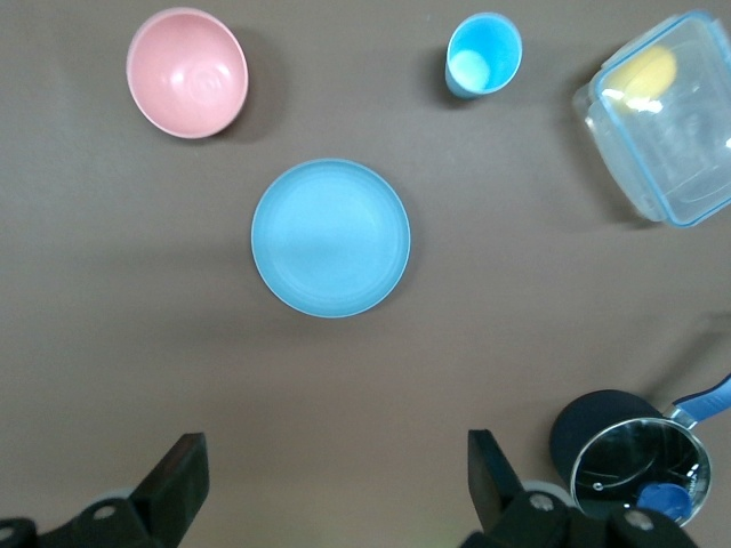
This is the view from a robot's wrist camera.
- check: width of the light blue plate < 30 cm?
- yes
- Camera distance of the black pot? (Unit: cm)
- 57.7 cm
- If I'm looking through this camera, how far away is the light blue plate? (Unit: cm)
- 57.2 cm
